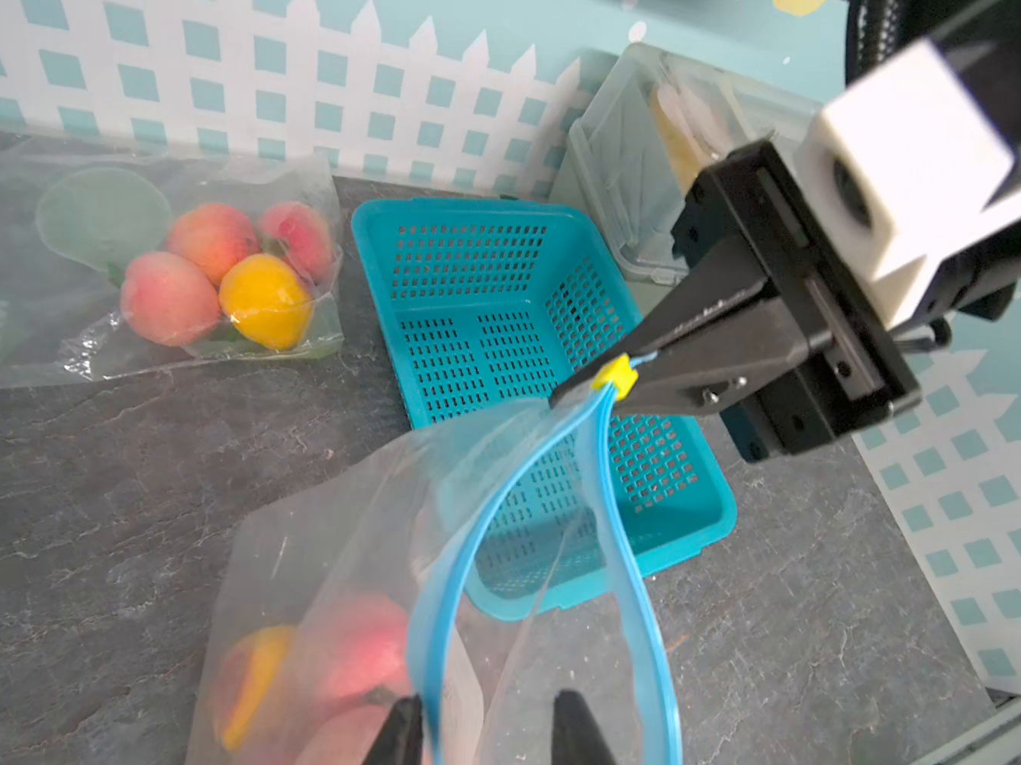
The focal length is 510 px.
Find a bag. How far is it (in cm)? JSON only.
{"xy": [100, 262], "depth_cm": 44.6}
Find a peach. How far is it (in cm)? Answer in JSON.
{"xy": [166, 297], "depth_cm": 39.9}
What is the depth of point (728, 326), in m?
0.17
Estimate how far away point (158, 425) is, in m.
0.41
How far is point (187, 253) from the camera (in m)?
0.43
